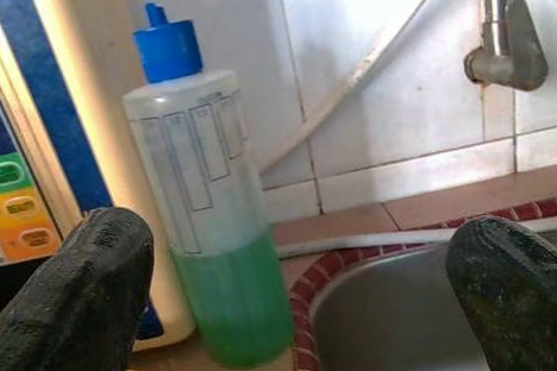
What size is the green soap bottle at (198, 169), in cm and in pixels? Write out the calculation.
Real size ≈ 21.0 cm
Edges: (161, 8), (244, 366)
Apparent size = √((244 - 161)² + (366 - 8)²) = 367 px
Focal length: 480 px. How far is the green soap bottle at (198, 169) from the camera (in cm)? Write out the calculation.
Depth = focal length · real size / apparent size = 480 · 21.0 / 367 = 27.5 cm
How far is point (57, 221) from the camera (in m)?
0.26
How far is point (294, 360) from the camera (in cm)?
29.6
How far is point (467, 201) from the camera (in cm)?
43.6
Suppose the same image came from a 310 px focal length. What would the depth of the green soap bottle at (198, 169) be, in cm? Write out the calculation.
Depth = focal length · real size / apparent size = 310 · 21.0 / 367 = 17.7 cm
